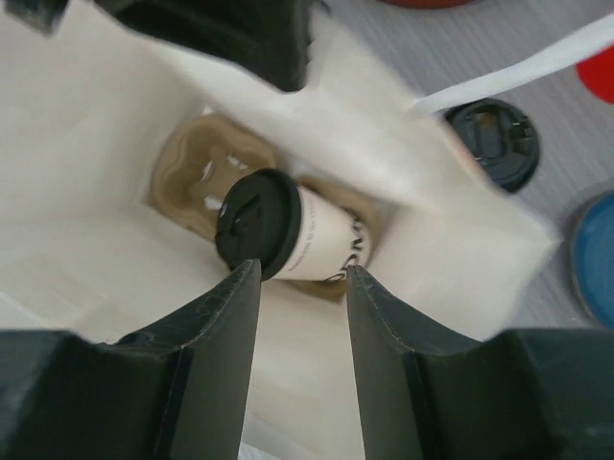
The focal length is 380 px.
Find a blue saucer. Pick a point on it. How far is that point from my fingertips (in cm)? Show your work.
Where the fingertips would meet: pixel (301, 274), depth: about 14.9 cm
Blue saucer: pixel (593, 240), depth: about 37.4 cm
Ahead = object depth - fingertip depth = 37.4 - 14.9 = 22.5 cm
Right of the fingertips: about 29.0 cm
Down from the fingertips: about -0.7 cm
Straight-line distance = sqrt(ahead^2 + right^2 + down^2) = sqrt(22.5^2 + 29.0^2 + (-0.7)^2) = 36.7 cm
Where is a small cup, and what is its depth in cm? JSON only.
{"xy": [273, 220], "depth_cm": 25.3}
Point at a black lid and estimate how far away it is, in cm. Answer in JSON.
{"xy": [500, 134], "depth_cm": 29.6}
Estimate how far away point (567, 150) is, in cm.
41.4
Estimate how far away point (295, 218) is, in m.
0.252
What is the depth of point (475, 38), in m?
0.439
